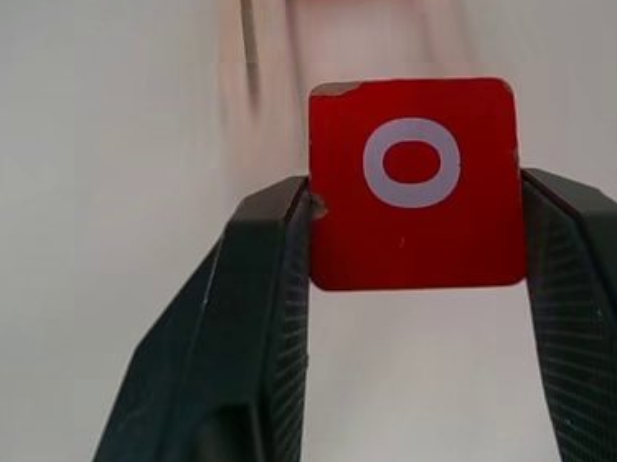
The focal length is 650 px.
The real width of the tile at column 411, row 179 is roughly 31 mm.
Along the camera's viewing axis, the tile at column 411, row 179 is 97 mm out.
